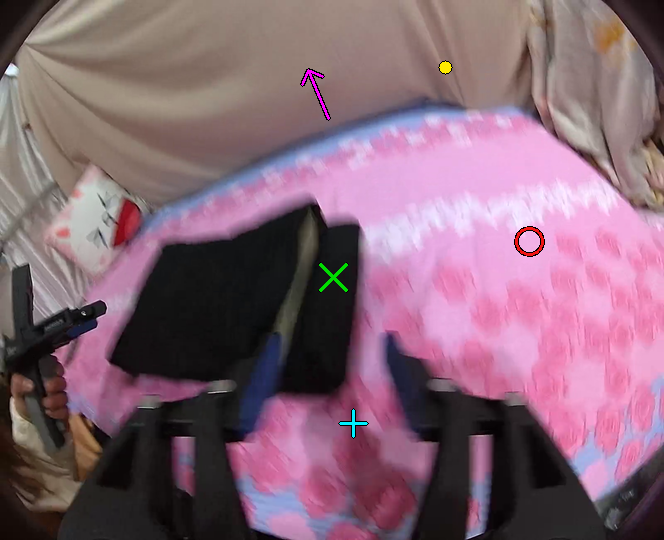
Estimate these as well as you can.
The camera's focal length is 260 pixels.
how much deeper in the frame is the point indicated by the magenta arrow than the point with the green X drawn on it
159 millimeters
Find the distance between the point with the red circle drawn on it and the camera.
164 millimeters
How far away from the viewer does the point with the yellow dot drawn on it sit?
349 millimeters
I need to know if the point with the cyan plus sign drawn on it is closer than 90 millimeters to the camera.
no
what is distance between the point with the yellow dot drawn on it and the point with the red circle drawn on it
431 millimeters
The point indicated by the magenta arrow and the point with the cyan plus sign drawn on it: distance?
526 millimeters
